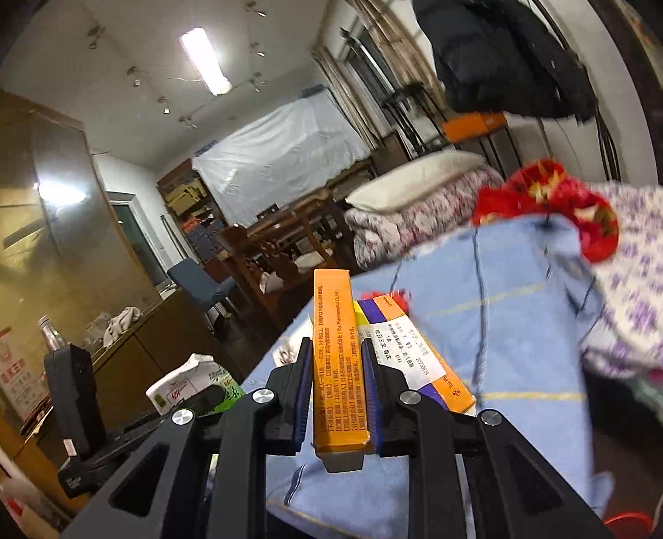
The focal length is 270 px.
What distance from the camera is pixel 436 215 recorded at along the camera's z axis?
1.08 m

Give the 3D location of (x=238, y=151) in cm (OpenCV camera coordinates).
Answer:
(-117.0, -148.2, 297.4)

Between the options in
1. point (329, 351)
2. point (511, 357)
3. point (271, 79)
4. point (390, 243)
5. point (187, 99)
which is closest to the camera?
point (329, 351)

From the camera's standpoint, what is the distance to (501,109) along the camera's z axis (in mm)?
603

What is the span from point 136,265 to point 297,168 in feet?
7.75

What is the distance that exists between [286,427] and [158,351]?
1.05m

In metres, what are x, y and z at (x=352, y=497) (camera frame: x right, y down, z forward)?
(0.016, 0.188, 0.161)

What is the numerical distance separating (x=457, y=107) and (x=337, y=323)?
0.92m

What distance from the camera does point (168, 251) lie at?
102.76 inches

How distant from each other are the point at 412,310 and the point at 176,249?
3.16 metres

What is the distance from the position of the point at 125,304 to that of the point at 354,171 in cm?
291.2

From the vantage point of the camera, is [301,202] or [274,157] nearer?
[301,202]

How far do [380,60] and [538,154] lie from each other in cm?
160.2

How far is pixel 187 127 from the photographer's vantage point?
8.469 feet

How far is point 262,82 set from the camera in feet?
8.48

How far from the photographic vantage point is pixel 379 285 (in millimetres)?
513

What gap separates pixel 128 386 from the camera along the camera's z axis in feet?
1.94

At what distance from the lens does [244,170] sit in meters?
3.03

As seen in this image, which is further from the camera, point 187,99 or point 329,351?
point 187,99

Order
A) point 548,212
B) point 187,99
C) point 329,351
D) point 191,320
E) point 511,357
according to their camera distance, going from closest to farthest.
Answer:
point 329,351, point 511,357, point 548,212, point 191,320, point 187,99

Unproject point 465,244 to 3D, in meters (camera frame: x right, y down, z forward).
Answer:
(0.256, -0.049, 0.465)

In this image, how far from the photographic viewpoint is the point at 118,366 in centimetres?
59.6

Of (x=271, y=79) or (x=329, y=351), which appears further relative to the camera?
(x=271, y=79)
